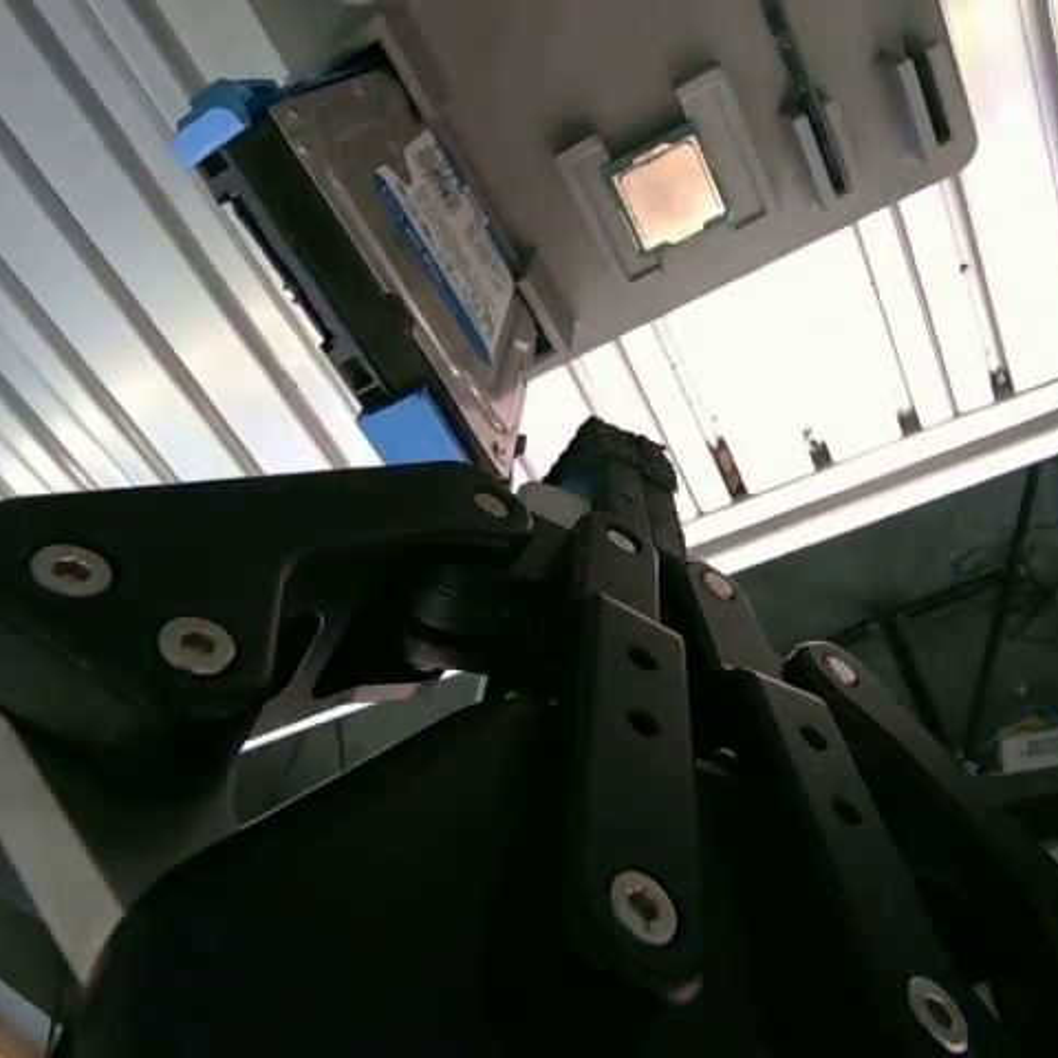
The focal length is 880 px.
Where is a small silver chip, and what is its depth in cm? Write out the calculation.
Pixel: (666, 188)
Endpoints: (651, 149), (686, 237)
Span in the image = √((686 − 651)² + (237 − 149)²) = 95 px
Physical span ≈ 3.3 cm
Distance = focal length × physical span ÷ span in the image = 880 × 3.3 ÷ 95 = 30.6 cm
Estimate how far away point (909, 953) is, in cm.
7.2
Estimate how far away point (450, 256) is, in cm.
25.4
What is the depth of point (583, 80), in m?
0.308
